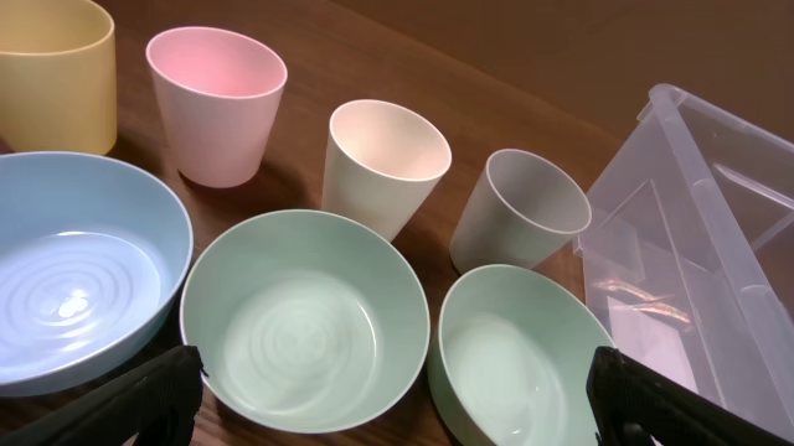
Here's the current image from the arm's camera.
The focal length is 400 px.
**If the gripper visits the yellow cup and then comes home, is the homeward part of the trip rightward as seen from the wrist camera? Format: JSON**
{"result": "yes"}

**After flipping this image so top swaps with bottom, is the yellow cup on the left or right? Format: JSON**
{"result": "left"}

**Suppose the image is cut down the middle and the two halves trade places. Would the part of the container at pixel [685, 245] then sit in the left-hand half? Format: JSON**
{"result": "yes"}

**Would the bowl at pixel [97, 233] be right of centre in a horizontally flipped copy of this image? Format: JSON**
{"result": "yes"}

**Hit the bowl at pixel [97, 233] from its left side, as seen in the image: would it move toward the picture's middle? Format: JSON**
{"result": "yes"}

